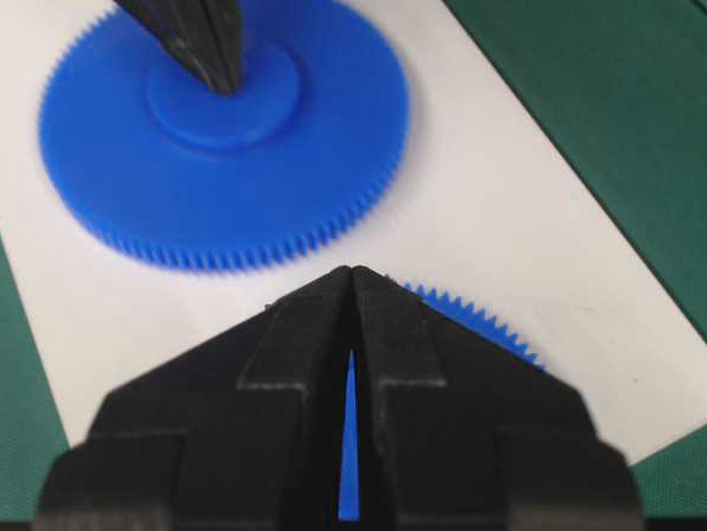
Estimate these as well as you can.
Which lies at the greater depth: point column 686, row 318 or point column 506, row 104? Point column 506, row 104, it's more distant.
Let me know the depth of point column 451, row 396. Close to 8.5 centimeters.
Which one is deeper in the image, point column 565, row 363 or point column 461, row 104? It's point column 461, row 104.
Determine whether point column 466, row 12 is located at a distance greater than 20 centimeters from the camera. Yep.
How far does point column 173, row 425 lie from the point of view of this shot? The camera is 7.8 centimeters from point column 173, row 425.
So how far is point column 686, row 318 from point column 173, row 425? I'd say 25.6 centimeters.
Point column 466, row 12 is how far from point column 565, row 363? Best guess: 18.0 centimeters.
